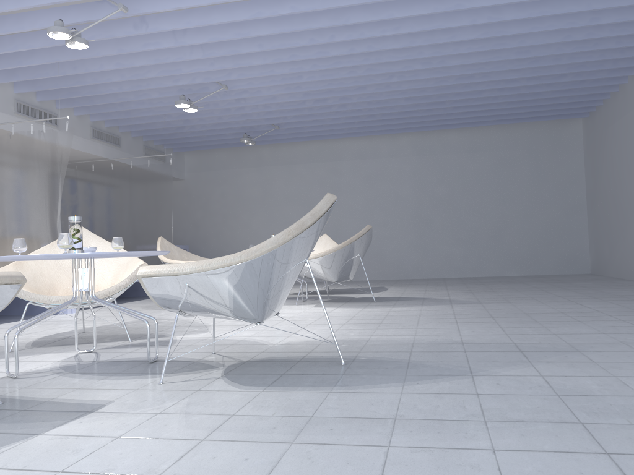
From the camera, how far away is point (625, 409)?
1.59 m

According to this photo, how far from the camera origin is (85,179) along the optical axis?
795cm

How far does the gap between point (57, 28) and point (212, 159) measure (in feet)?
20.3

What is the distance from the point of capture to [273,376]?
7.26 feet

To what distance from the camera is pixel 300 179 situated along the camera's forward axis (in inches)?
391

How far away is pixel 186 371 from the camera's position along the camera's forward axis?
2395mm

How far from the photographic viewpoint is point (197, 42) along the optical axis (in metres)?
5.00

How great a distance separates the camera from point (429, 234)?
942 cm

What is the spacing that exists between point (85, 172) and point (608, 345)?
287 inches

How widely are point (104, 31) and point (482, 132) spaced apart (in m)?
6.45

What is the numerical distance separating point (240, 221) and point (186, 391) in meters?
8.21

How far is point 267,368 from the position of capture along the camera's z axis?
2.38 meters

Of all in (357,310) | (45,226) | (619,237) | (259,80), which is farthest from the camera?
(619,237)

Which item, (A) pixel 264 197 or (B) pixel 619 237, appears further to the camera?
(A) pixel 264 197

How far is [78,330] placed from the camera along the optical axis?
4.03 m

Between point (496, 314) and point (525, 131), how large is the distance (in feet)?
19.9

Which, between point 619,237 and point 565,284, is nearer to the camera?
point 565,284

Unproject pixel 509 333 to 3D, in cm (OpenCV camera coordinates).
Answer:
(108, 54, 310)

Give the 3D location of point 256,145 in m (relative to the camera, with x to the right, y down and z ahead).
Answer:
(-1.12, -1.69, 10.12)

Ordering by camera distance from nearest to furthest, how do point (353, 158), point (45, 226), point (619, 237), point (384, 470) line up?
point (384, 470) < point (45, 226) < point (619, 237) < point (353, 158)

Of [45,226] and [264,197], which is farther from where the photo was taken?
[264,197]

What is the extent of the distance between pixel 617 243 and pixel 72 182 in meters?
7.73

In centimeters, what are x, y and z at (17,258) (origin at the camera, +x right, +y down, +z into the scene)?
(-127, 9, 233)
